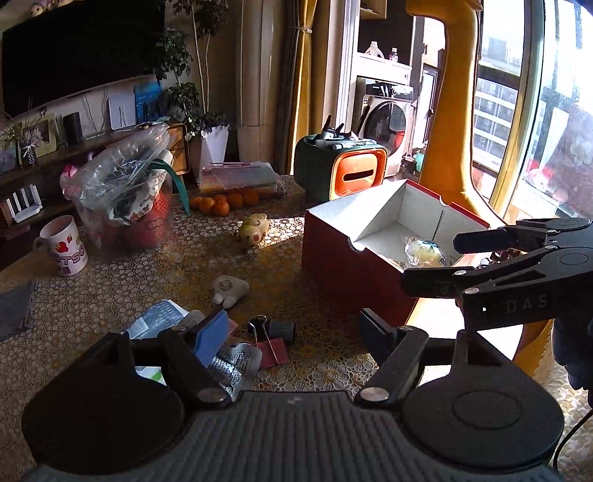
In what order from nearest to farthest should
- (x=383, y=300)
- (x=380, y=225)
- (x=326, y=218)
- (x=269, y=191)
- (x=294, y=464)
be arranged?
(x=294, y=464)
(x=383, y=300)
(x=326, y=218)
(x=380, y=225)
(x=269, y=191)

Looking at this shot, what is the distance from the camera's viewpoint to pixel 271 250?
50.4 centimetres

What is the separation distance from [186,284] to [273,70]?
1.583m

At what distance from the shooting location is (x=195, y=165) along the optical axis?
1.712 meters

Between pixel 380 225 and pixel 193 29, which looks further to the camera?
pixel 193 29

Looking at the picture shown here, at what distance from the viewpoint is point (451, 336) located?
350 mm

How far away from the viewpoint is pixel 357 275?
358mm

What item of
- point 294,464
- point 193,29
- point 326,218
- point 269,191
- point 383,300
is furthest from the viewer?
point 193,29

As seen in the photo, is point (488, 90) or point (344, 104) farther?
point (488, 90)

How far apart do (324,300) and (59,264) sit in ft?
1.598

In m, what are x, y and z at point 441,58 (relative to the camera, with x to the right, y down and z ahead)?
(1.434, -1.812, 1.930)

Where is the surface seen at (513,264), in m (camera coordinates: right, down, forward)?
(0.114, 0.009, 0.111)

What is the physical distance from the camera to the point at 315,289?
42.6cm

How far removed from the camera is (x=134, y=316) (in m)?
0.358

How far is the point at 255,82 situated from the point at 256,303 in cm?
160.4

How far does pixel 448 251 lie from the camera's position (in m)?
0.503

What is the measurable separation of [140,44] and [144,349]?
1943 millimetres

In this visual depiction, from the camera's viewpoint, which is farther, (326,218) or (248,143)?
(248,143)

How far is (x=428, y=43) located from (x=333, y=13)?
1.173 meters

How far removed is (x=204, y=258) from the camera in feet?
1.555

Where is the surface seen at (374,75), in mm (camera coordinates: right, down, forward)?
(582, -1234, 1660)

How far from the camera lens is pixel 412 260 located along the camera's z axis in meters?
0.446

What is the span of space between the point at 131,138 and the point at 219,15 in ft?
4.887
